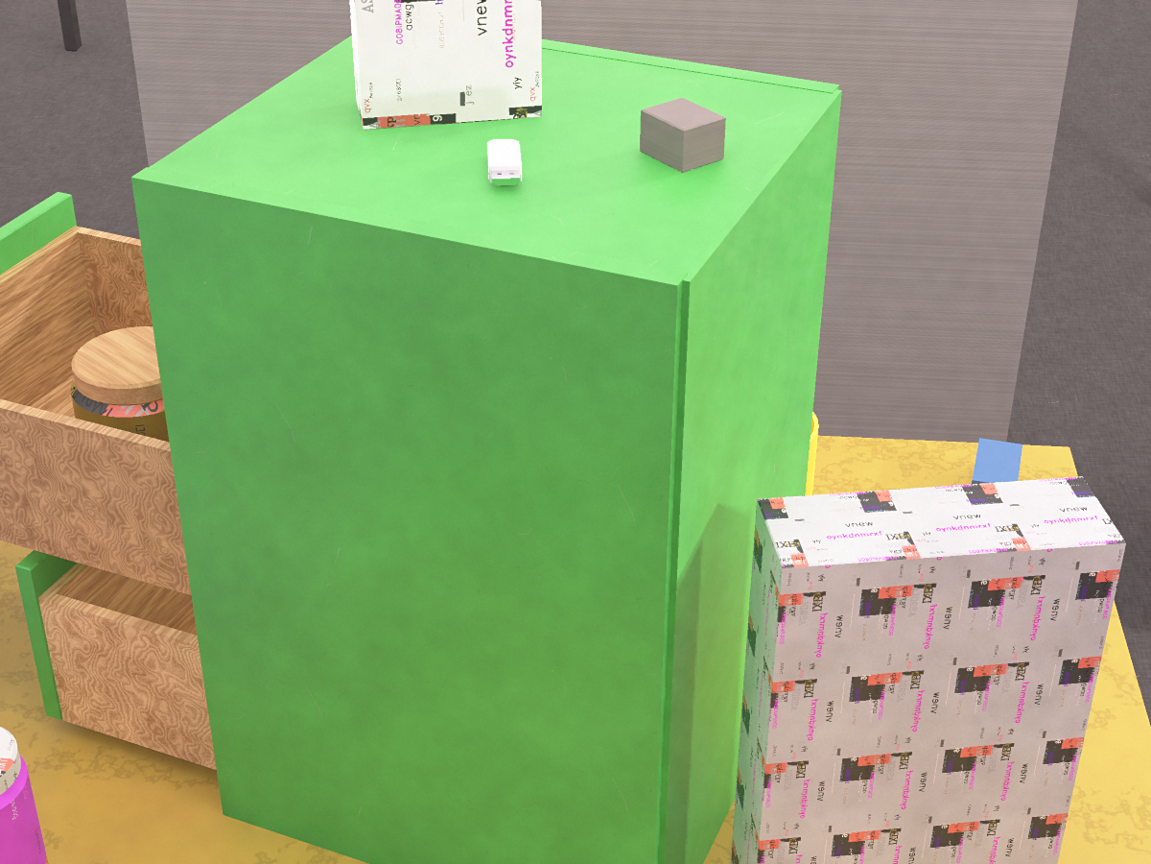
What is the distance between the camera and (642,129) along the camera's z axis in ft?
2.961

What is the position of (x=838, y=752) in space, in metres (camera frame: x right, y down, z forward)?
(0.142, 0.172, 0.942)

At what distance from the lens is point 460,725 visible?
988 mm

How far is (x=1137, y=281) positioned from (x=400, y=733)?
2646mm

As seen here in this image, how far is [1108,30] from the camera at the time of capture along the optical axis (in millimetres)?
4512

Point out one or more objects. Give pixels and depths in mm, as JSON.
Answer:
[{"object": "plug", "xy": [504, 162], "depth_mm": 875}]

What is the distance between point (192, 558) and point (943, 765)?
0.438m

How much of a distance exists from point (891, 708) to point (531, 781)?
207mm

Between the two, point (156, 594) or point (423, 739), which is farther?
point (156, 594)

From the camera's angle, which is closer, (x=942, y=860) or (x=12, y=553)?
(x=942, y=860)

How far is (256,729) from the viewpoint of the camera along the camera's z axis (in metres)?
1.062

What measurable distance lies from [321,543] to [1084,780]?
53.6 centimetres

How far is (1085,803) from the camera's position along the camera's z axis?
113.1 centimetres

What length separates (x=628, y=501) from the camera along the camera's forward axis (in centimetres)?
85.9

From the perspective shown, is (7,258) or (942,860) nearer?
(942,860)

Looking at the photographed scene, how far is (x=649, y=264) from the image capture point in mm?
804

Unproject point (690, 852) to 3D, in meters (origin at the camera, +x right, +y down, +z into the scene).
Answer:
(0.068, 0.250, 1.043)

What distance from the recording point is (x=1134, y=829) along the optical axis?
3.645 feet
